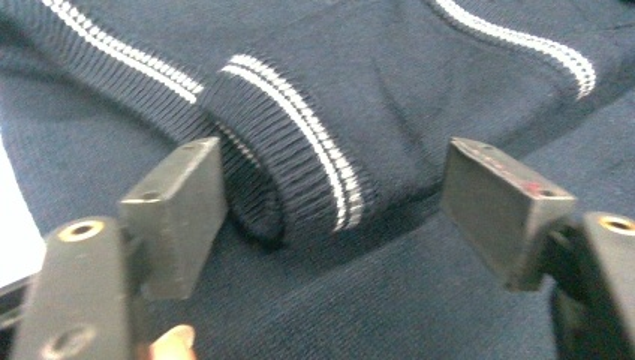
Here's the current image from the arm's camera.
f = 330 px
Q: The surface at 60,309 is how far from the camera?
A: Somewhere near 52 mm.
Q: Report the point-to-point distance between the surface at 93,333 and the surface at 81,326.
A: About 3 mm, straight-line.
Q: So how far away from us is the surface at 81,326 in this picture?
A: 50 mm or so.
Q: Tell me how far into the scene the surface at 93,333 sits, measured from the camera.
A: 49 mm, roughly.
